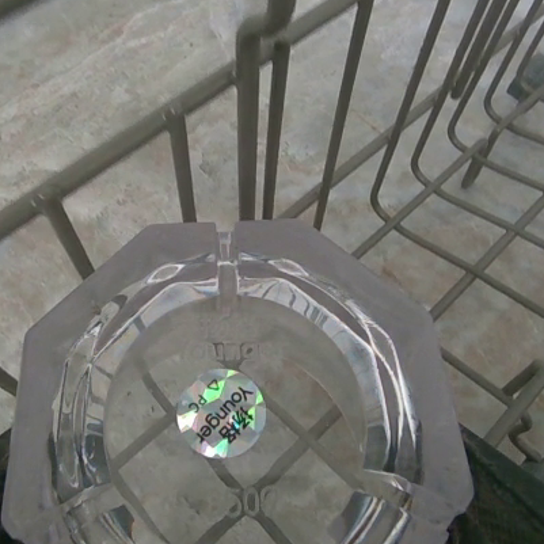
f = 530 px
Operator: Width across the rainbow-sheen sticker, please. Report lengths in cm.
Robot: About 1.5 cm
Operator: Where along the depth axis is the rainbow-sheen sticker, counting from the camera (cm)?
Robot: About 9.1 cm
